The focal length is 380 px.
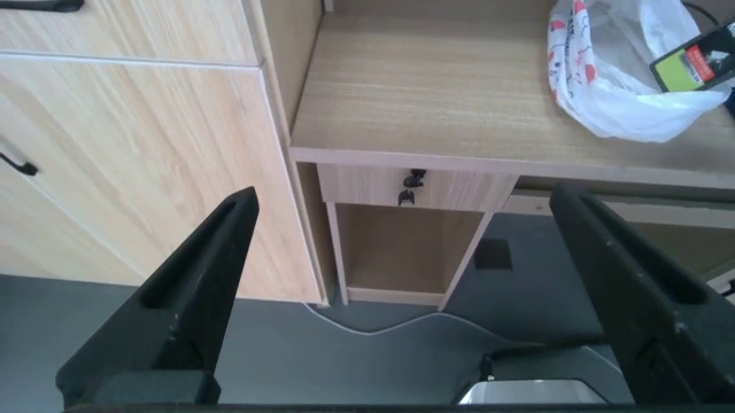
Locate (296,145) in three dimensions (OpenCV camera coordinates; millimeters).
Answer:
(-90, -92, 491)

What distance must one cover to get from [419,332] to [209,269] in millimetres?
1051

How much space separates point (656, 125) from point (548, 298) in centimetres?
79.7

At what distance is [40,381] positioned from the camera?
39.63 inches

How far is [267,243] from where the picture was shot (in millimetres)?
752

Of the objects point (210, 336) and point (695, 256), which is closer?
point (210, 336)

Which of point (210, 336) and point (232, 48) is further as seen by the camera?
point (232, 48)

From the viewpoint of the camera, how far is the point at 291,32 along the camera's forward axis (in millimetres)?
478

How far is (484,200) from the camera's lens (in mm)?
586

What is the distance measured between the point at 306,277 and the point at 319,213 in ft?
0.66

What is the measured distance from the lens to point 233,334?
107.3 cm

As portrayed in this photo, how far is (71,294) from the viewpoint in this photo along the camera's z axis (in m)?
1.14

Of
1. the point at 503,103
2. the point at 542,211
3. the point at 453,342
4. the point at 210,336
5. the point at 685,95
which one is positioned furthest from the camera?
the point at 453,342

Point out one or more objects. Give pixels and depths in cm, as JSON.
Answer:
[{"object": "floor", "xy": [379, 356], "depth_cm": 104.1}]

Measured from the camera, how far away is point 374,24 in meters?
0.64

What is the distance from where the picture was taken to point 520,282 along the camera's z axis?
3.794 feet

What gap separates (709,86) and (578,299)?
2.741 feet

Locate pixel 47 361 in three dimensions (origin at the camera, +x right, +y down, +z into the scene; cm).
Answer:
(-87.9, 40.3, 103.6)
